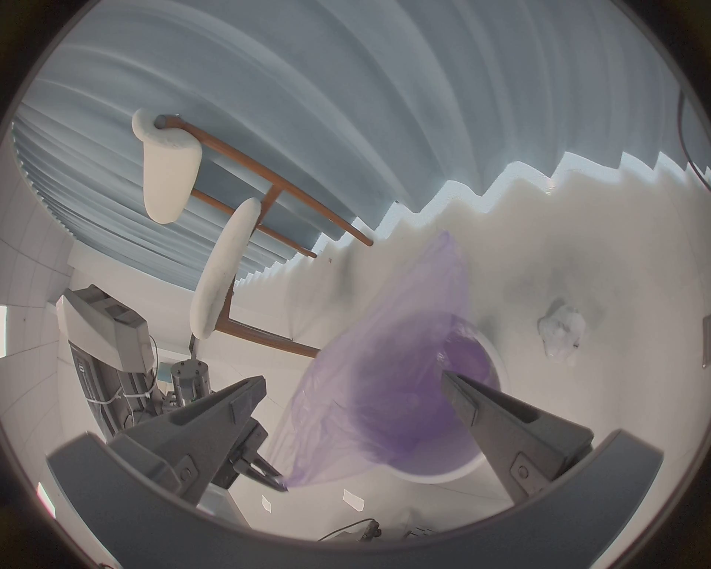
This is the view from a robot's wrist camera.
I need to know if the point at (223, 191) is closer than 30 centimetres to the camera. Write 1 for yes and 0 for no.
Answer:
0
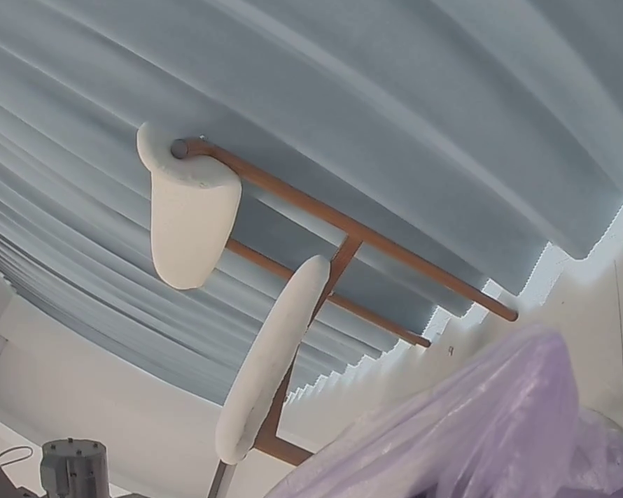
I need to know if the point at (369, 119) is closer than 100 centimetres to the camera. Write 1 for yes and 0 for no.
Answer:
1
